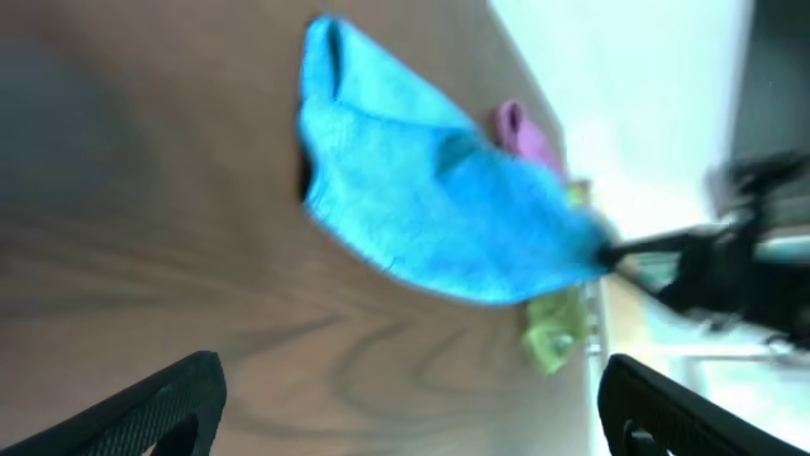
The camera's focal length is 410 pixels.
The cloth seen at (453, 214) is positioned to the gripper's right.
To be level with the cloth seen at (453, 214), the gripper must still advance 26.7cm.
